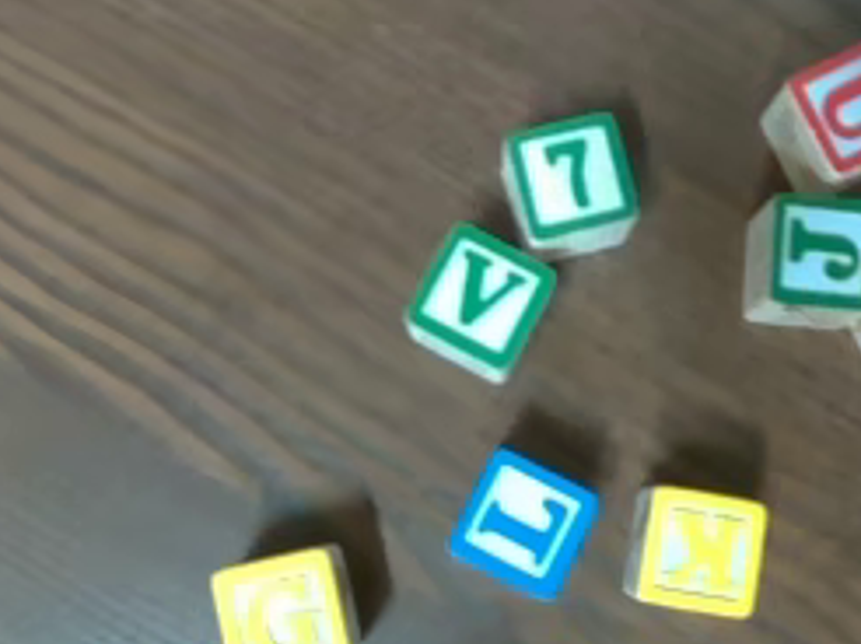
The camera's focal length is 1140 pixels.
In which direction, left or right, would the pale-yellow-topped cube at (285,593) travel across the frame if it were brought toward the middle?
right
Would it be false to say the blue-framed cube at (533,512) is to the left of the pale-yellow-topped cube at (285,593) from the camera's view?
yes
